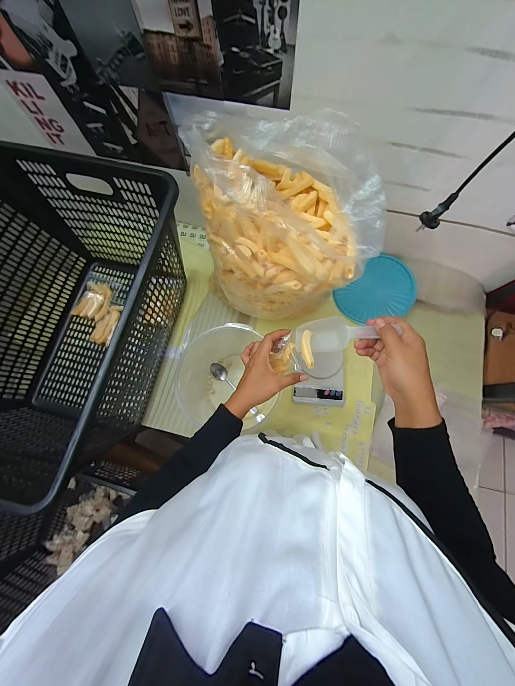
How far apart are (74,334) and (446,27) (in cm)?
95.5

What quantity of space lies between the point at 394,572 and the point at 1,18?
0.91m

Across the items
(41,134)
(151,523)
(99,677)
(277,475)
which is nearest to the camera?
(99,677)

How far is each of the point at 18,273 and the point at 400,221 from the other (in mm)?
959

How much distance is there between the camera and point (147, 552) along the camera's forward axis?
20.4 centimetres

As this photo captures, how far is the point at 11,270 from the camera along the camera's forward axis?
1.947ft

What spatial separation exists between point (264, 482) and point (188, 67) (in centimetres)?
61.9

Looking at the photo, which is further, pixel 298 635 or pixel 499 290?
pixel 499 290

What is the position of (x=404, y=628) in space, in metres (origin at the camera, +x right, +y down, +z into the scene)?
(0.096, 0.187, 0.165)

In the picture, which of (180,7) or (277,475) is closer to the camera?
(277,475)

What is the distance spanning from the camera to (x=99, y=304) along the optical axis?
724 mm

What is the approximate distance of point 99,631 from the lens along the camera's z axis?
15.4 centimetres

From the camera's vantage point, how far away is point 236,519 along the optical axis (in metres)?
0.22

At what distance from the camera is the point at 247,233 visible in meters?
0.38

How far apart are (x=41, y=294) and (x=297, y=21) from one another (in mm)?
767

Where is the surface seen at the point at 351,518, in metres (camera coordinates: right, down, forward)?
(0.085, 0.160, 0.229)

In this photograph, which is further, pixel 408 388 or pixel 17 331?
pixel 17 331

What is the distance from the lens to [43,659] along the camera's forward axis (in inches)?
5.51

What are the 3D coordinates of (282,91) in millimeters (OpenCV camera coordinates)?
(40, -409, 409)

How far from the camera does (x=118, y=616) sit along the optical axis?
0.16 meters

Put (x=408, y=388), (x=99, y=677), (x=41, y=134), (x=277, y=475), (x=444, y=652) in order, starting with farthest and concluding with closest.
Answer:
(x=41, y=134)
(x=408, y=388)
(x=277, y=475)
(x=444, y=652)
(x=99, y=677)

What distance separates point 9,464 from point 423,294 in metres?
1.24

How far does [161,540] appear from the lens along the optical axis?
21.5 cm
